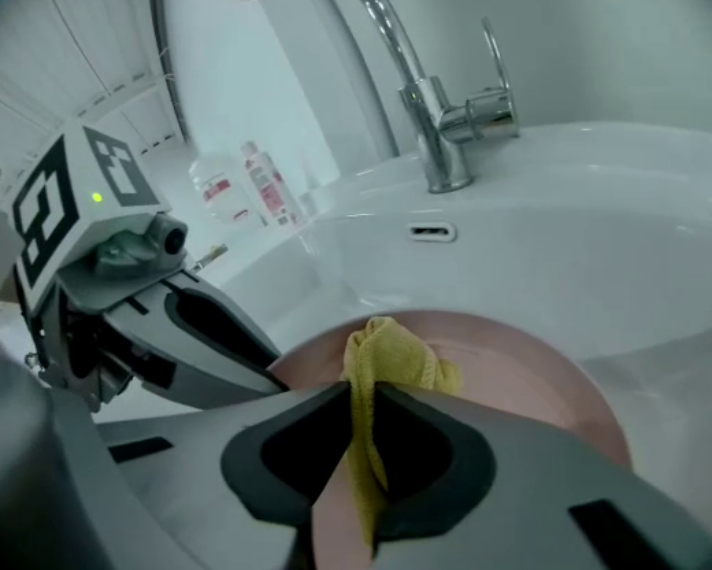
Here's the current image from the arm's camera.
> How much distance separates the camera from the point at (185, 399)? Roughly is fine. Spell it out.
eight centimetres
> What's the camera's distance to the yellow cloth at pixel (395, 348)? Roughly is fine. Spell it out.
eleven centimetres
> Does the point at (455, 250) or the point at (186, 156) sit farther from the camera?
the point at (186, 156)
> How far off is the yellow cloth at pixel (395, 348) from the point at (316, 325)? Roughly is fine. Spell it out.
twenty-four centimetres
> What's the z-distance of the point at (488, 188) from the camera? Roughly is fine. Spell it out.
fifteen centimetres
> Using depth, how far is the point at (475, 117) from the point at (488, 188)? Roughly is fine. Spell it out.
six centimetres
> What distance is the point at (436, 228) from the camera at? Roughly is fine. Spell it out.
eighteen centimetres
